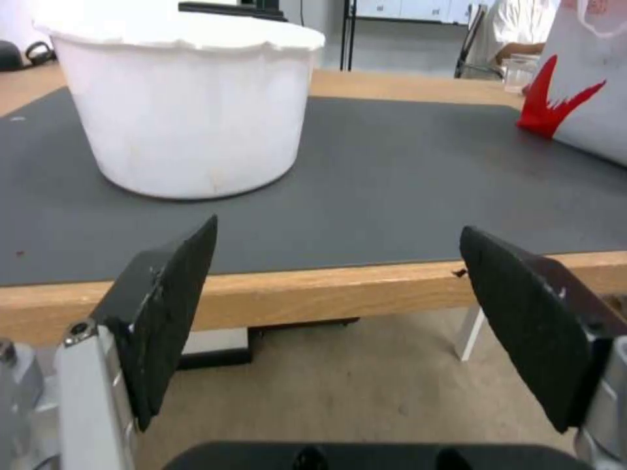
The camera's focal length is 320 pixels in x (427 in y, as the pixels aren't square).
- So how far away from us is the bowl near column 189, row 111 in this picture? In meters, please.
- 0.233 m
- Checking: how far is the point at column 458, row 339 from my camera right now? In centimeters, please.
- 124.7 cm
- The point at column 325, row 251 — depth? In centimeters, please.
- 23.2 cm
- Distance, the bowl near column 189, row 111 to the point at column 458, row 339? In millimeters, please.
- 1268 mm
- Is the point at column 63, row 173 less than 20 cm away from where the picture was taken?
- no
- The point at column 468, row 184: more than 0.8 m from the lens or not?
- no
